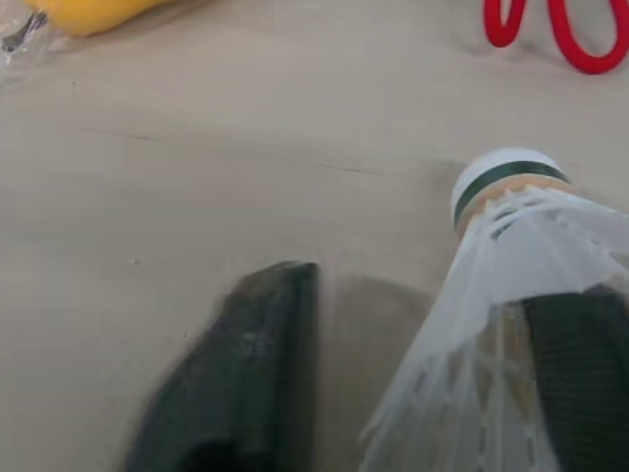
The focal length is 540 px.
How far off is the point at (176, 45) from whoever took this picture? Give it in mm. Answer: 202 mm, roughly.
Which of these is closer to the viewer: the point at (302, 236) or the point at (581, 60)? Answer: The point at (302, 236) is nearer the lens.
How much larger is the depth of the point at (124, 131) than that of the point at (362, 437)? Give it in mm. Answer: I'd say 77 mm.
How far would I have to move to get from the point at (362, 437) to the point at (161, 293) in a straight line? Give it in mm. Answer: The distance is about 53 mm.
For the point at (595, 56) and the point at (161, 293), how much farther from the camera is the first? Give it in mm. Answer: by 48 mm
